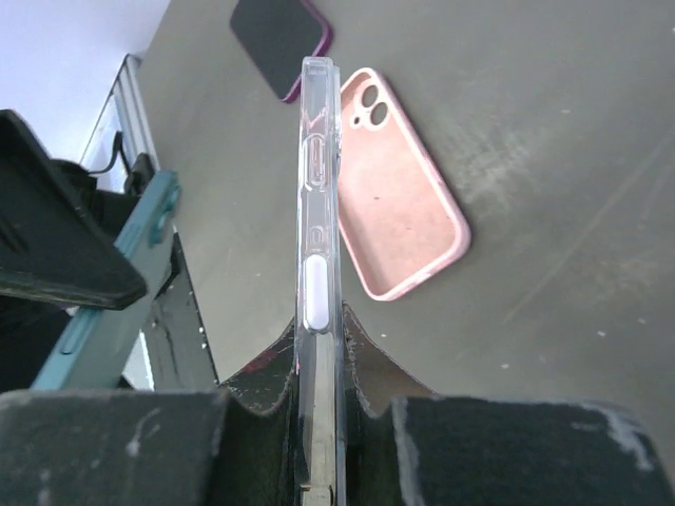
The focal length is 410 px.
Depth reading at the spot at pixel (542, 180), in inches?
Answer: 8.2
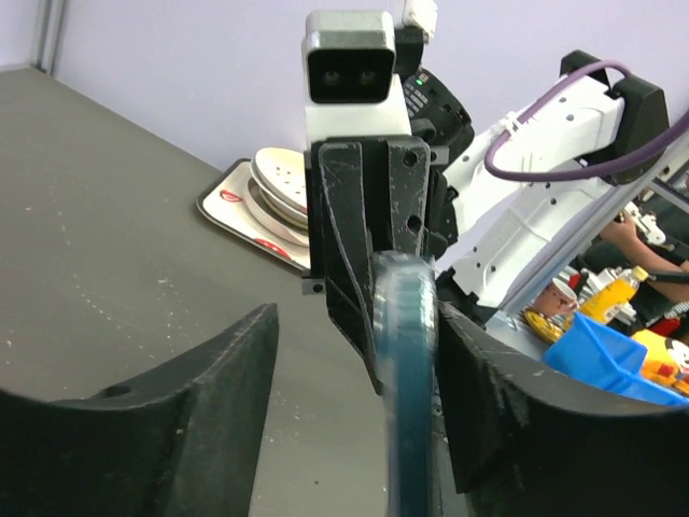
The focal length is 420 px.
Depth reading at the spot at pixel (54, 266), in inches?
Answer: 16.7
